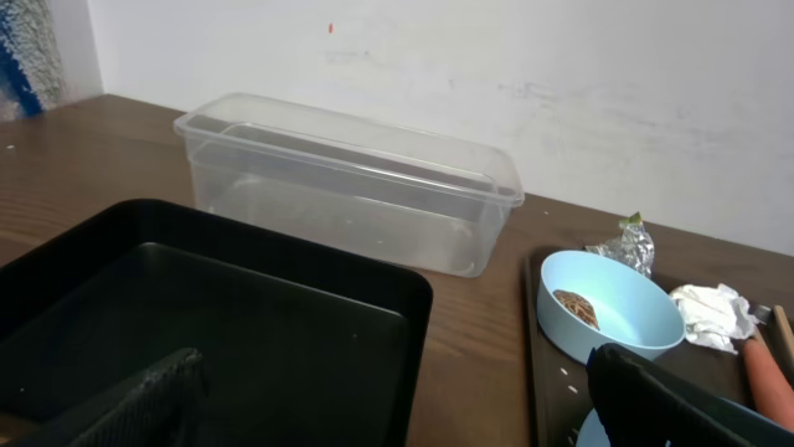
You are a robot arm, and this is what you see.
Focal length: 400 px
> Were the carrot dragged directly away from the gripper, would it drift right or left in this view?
Right
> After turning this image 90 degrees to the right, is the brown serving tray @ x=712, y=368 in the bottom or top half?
Bottom
